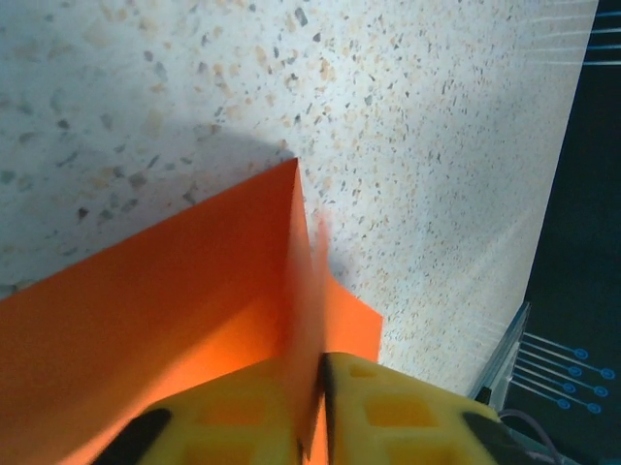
Prompt: Report the depth value at pixel (22, 434). (Unit: inches) Just the number.
Response: 2.7

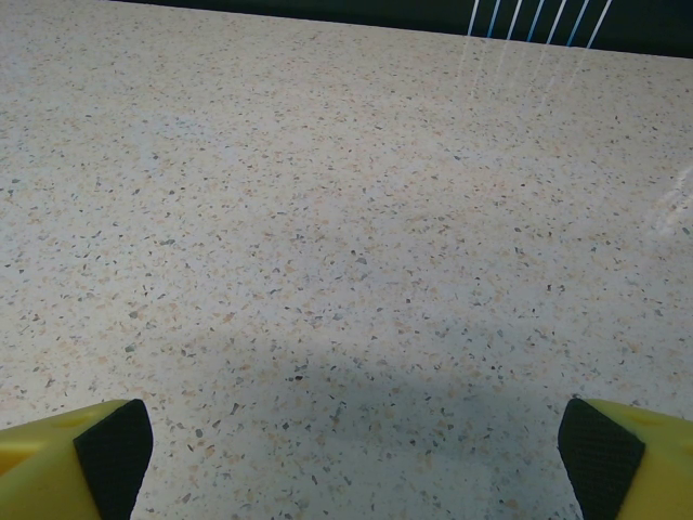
Prompt: Report the depth value at pixel (199, 283). (Unit: inches) Just the number.
Response: 8.1

